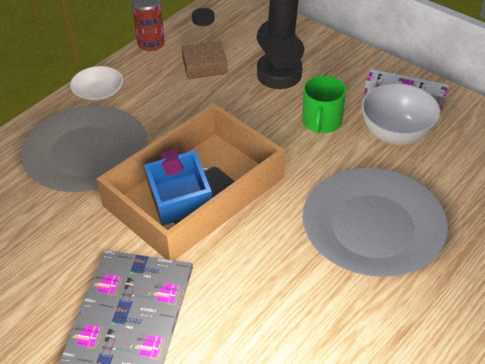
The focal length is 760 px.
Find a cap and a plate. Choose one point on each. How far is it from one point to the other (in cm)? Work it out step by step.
Cap: at (203, 17), depth ~ 187.4 cm
Plate: at (375, 222), depth ~ 142.3 cm
Gap across the image ~ 59.2 cm
Depth gap = 187.4 - 142.3 = 45.1 cm
Straight-line distance = sqrt(gap across the image**2 + depth gap**2) = sqrt(59.2**2 + 45.1**2) = 74.4 cm
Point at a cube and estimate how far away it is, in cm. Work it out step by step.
Position in the image: (171, 162)
Edges: (168, 151), (174, 173)
Size in pixels = sqrt((174 - 168)**2 + (173 - 151)**2) = 23 px
Real size ~ 4.3 cm
Distance = focal length * real size / size in pixels = 760 * 4.3 / 23 = 142.1 cm
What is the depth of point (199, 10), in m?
1.90
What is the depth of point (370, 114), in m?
1.60
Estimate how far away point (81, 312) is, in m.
1.28
